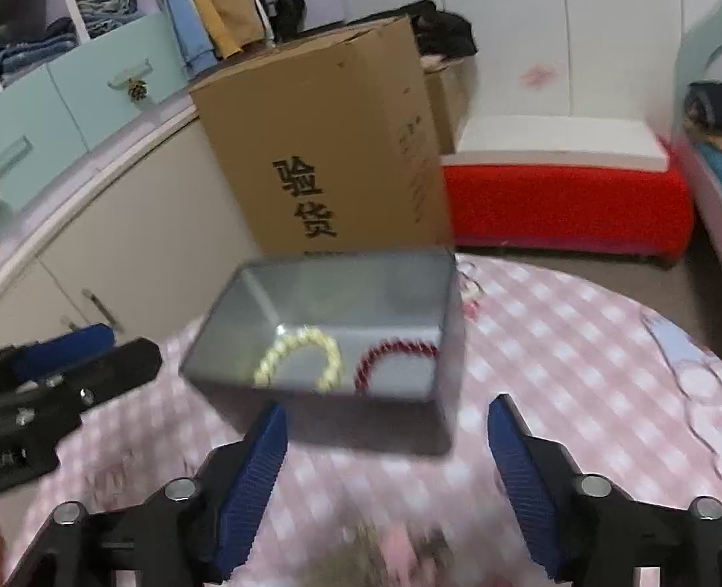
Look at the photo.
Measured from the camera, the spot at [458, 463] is 20 centimetres away.
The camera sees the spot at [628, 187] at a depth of 96 centimetres.
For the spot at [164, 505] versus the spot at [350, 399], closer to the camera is the spot at [164, 505].
